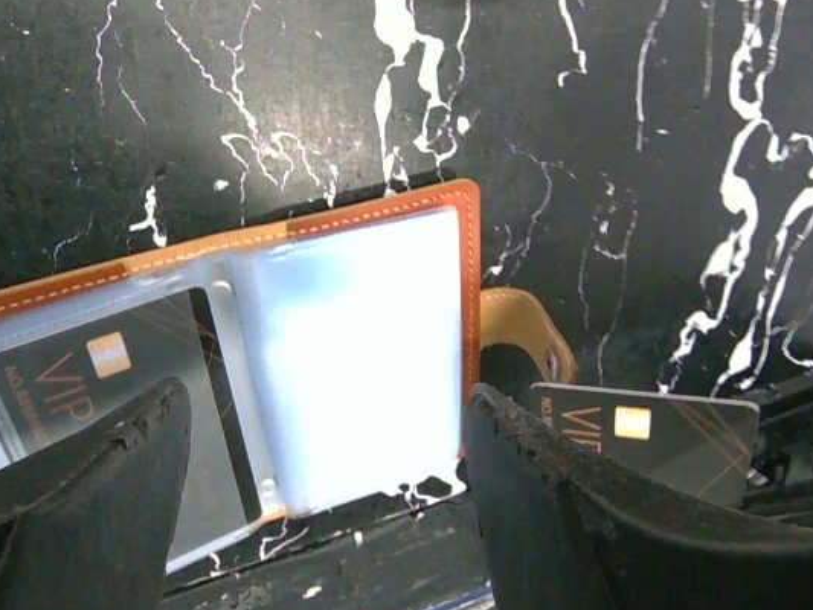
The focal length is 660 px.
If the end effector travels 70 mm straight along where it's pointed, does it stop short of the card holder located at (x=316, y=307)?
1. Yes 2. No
2
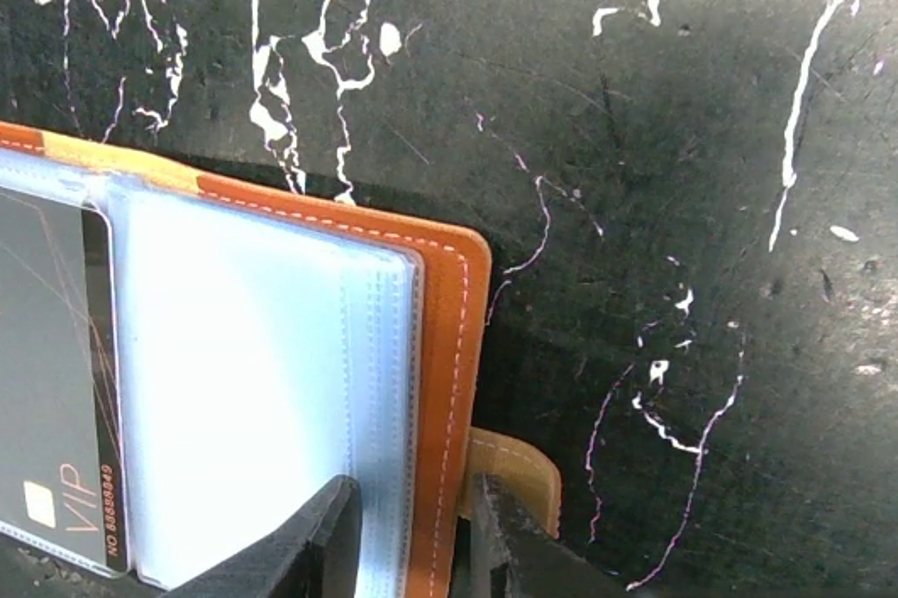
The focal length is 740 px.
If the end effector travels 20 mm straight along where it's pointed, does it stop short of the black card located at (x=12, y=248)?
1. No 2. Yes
2
